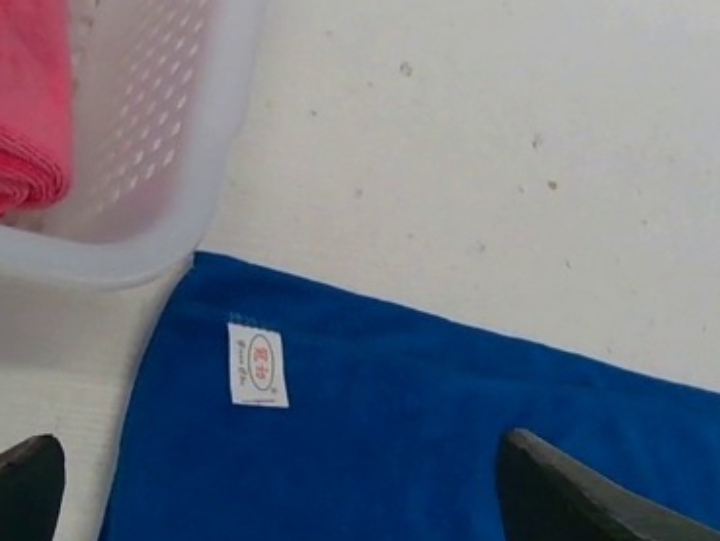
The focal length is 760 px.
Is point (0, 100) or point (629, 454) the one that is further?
point (629, 454)

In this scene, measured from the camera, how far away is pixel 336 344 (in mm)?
352

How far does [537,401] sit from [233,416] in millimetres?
164

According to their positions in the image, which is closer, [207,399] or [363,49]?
[207,399]

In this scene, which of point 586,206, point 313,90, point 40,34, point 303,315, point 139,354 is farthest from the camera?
point 586,206

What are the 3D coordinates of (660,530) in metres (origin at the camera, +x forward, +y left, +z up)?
(0.095, -0.038, -0.032)

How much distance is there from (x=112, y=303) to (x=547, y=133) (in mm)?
274

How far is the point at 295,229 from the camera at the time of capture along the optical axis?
0.363 m

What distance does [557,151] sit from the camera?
45.8 centimetres

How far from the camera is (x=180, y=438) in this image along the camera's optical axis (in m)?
0.308

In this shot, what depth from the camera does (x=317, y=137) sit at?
38.3 centimetres

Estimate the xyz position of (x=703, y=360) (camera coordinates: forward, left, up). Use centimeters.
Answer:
(46.5, -20.7, -5.5)

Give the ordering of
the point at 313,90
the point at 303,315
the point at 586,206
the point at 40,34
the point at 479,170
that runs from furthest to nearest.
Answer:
the point at 586,206 → the point at 479,170 → the point at 313,90 → the point at 303,315 → the point at 40,34

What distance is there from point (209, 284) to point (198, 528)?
0.104 m

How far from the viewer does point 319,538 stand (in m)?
0.319

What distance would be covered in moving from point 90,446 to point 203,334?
0.216 feet

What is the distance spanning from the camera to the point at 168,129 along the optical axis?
25.3 centimetres

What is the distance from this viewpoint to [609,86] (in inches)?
19.51

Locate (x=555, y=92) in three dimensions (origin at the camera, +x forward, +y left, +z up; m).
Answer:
(0.471, -0.117, 0.106)

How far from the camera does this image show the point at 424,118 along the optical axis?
1.374 ft

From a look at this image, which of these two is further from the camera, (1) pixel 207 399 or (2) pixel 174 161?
(1) pixel 207 399

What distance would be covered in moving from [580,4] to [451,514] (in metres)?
0.337

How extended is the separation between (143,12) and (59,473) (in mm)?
235
